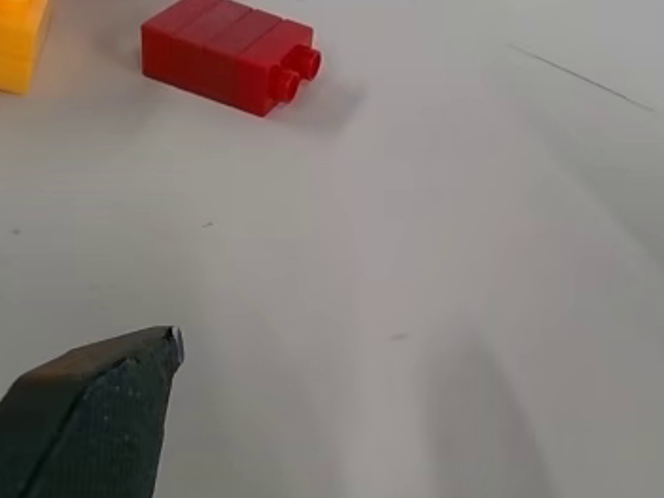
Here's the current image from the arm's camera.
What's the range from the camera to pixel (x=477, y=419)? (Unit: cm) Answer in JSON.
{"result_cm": 15.3}

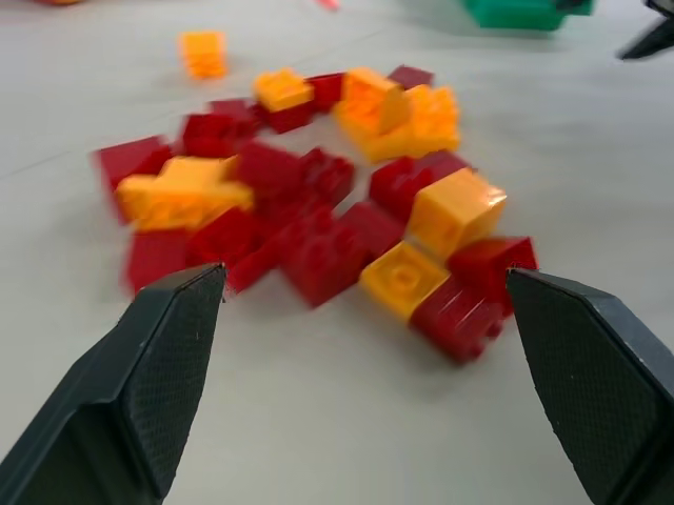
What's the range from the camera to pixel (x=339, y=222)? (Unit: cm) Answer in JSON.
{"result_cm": 20.9}

